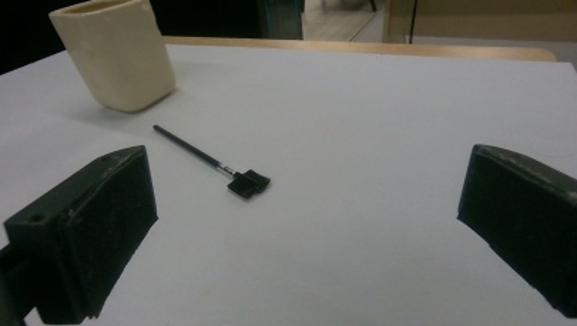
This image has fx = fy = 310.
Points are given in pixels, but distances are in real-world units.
The spot at column 365, row 14 is how far from the spot at column 325, row 24?
=> 429 millimeters
The spot at column 537, row 27 is how far from the spot at column 556, row 134?
=> 1368 millimeters
The spot at column 77, row 235 is how far from the spot at column 53, row 37?
=> 1380 millimeters
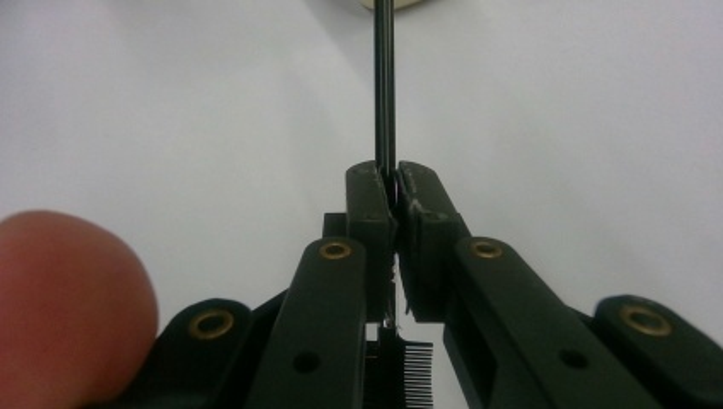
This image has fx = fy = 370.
The spot at column 355, row 116 is how far from the spot at column 703, row 67?
=> 205 millimeters
The spot at column 21, row 92 is how far from the spot at column 679, row 118?
=> 375 millimeters
The spot at column 101, row 282 is how far from the spot at column 364, row 38?
=> 214 millimeters
